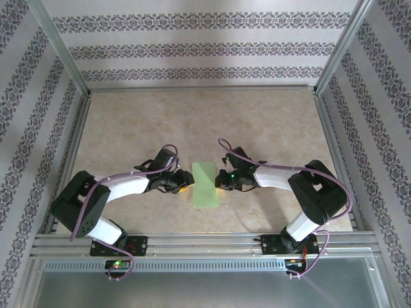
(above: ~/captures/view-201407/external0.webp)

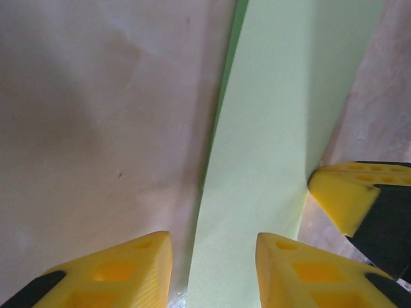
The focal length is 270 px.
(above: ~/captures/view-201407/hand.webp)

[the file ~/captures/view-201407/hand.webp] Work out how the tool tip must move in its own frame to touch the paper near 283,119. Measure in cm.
Right by 3.4 centimeters, up by 2.7 centimeters, forward by 5.5 centimeters.

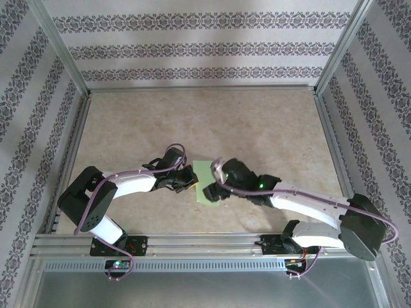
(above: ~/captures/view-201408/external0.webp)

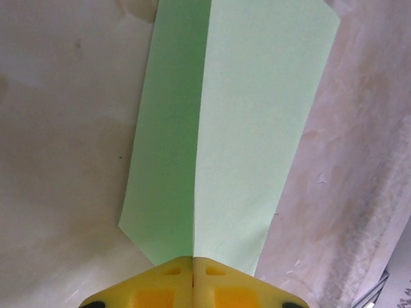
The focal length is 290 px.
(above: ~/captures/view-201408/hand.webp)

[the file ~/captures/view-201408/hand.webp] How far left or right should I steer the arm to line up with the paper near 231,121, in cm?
Right by 1.5 centimeters.

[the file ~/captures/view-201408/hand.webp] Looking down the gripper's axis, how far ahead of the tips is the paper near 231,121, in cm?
3.8 centimeters.

